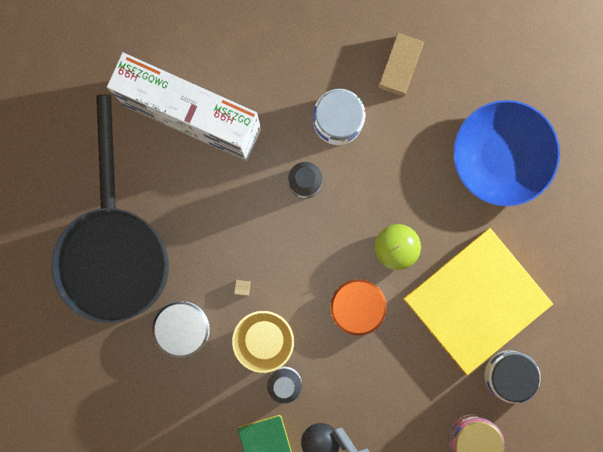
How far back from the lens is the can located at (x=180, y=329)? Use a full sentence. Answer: The camera's distance to the can located at (x=180, y=329) comes out to 2.90 m.
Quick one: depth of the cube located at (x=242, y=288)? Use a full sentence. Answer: In camera coordinates, the cube located at (x=242, y=288) has a depth of 2.91 m.
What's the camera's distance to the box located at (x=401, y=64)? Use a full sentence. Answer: Looking through the camera, the box located at (x=401, y=64) is about 2.90 m away.
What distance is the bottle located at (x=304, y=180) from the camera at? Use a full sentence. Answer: The photo places the bottle located at (x=304, y=180) at a depth of 2.82 m.
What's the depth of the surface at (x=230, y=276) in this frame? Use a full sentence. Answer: The depth of the surface at (x=230, y=276) is 2.94 m.
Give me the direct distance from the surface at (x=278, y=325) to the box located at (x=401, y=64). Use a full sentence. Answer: The vector from the surface at (x=278, y=325) to the box located at (x=401, y=64) has a length of 0.43 m.
